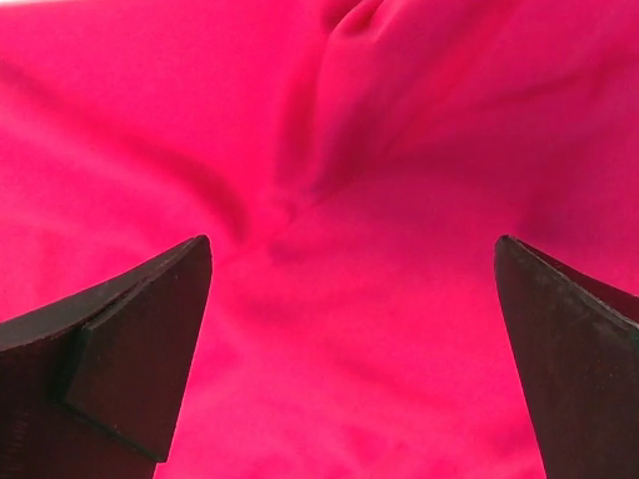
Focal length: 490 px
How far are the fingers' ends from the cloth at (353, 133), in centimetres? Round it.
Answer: 4 centimetres.
